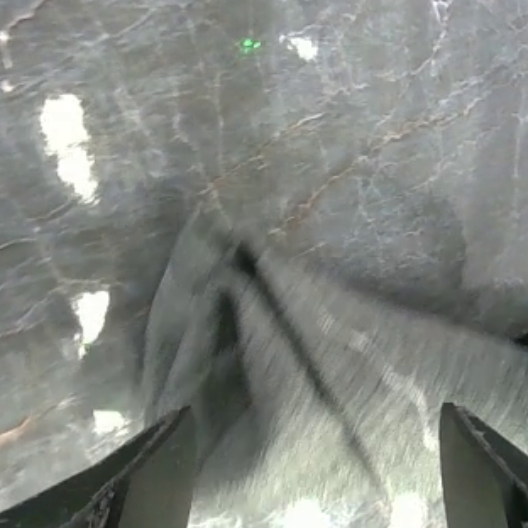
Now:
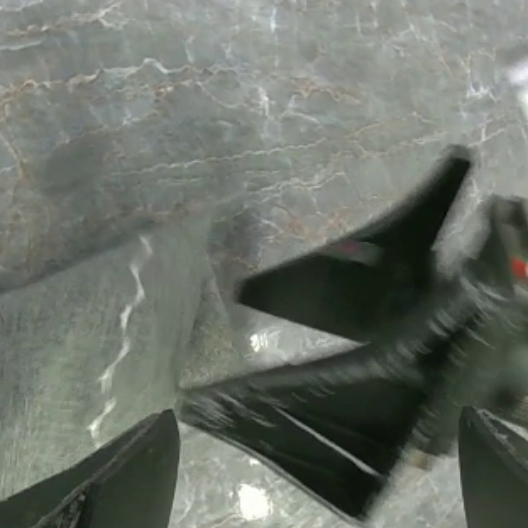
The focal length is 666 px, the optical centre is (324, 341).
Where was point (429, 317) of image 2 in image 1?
moved
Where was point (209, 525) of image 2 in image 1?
hidden
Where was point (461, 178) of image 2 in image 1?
out of view
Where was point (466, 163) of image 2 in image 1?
out of view
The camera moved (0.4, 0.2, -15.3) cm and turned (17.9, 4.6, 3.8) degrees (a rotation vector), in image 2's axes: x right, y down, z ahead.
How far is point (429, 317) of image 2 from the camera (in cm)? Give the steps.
Same point in image 1: it moved, so can't triangulate
Depth ≈ 19.4 cm
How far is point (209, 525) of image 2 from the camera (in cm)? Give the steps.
Same point in image 1: hidden, so can't triangulate
Depth ≈ 33.0 cm
